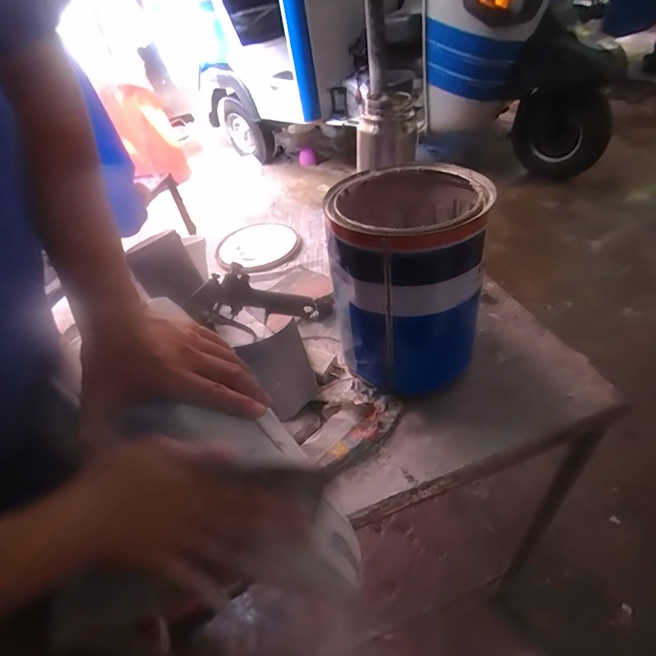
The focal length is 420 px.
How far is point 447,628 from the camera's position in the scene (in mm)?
904

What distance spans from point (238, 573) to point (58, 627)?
173 mm

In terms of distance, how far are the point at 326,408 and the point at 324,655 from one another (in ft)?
2.38

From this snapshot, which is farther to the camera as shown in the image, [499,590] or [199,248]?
[499,590]

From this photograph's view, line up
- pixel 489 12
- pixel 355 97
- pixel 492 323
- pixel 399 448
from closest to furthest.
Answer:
1. pixel 399 448
2. pixel 492 323
3. pixel 489 12
4. pixel 355 97

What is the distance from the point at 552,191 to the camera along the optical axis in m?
2.15

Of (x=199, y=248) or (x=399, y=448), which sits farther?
(x=199, y=248)

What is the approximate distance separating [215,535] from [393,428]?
210 mm

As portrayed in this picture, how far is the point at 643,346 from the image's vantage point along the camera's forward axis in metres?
1.34

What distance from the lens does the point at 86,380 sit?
364 mm

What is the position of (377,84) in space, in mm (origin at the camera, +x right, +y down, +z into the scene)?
(172, -842, 1436)

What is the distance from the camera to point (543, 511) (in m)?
0.99

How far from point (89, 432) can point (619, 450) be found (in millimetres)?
1291

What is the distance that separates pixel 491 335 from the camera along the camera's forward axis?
54.6 cm

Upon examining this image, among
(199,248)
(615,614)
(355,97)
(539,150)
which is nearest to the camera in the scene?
(199,248)

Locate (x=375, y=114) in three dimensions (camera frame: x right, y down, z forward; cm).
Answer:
(6.0, -27.0, 52.7)

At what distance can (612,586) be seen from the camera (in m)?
0.92

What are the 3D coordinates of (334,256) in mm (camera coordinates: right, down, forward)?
(7, -74, 428)

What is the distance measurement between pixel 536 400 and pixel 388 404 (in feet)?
0.53

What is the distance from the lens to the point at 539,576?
95.1cm

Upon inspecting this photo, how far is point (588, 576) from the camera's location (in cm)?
94.1

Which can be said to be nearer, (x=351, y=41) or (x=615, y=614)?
(x=615, y=614)

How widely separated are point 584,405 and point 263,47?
2521mm
